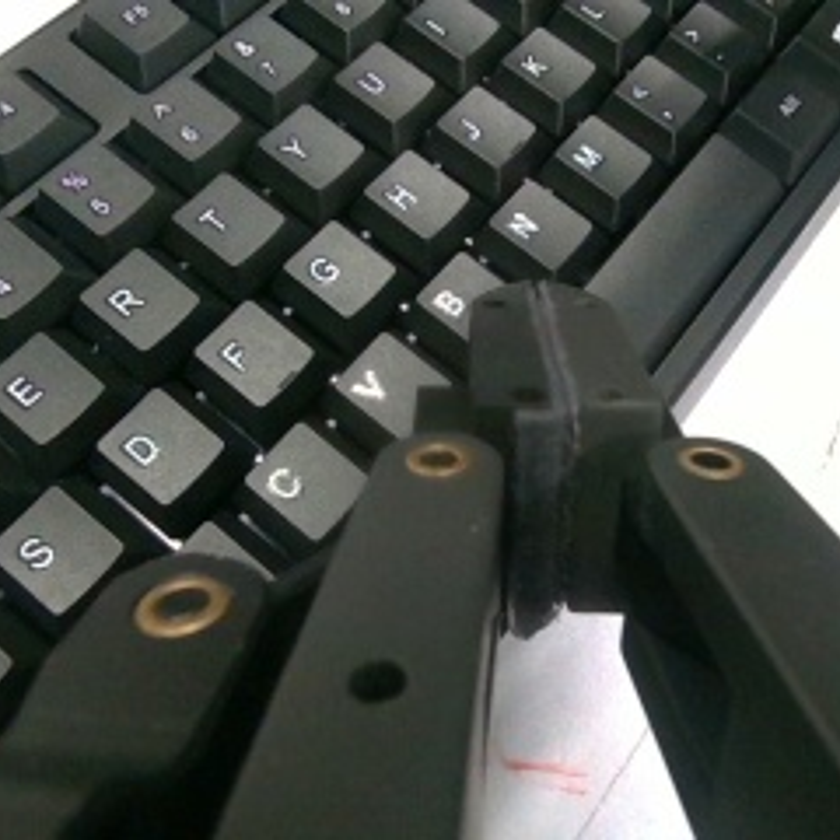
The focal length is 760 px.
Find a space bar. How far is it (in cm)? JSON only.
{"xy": [701, 218], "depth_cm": 13.2}
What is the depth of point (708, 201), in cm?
13.3
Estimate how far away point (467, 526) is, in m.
0.064
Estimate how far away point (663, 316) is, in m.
0.125
